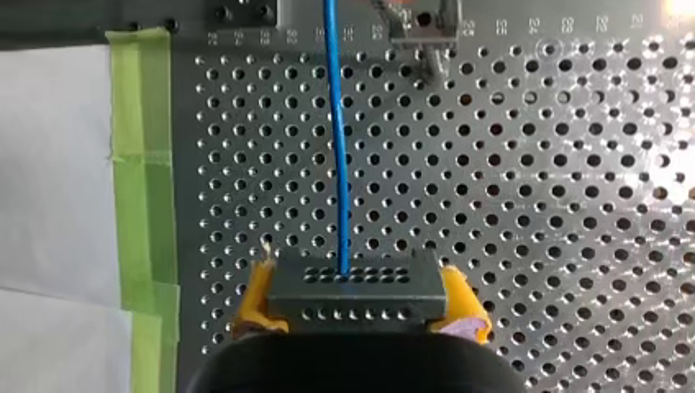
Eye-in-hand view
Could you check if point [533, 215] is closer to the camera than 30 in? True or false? true
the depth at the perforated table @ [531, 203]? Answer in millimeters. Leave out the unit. 325
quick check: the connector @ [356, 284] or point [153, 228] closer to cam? connector @ [356, 284]
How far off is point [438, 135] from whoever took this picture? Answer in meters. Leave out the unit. 0.332
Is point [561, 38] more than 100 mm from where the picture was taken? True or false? true
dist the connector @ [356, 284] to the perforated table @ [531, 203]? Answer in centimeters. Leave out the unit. 24.3
